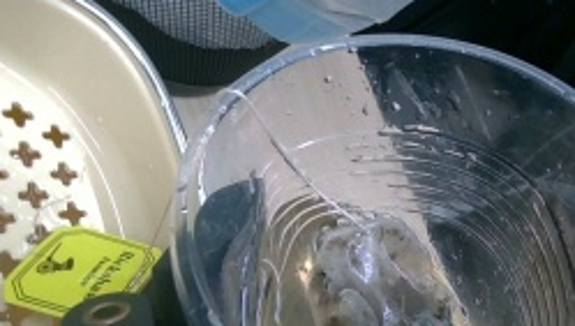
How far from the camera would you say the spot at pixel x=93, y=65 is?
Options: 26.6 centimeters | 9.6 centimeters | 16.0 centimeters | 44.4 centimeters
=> 16.0 centimeters
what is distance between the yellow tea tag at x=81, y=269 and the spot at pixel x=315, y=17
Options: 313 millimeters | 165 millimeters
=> 165 millimeters
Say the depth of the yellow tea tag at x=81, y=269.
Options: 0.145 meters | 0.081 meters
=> 0.145 meters
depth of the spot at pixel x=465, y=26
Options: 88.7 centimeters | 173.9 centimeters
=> 173.9 centimeters
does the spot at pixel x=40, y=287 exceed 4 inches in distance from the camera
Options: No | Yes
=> Yes
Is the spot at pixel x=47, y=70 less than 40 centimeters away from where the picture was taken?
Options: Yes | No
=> Yes
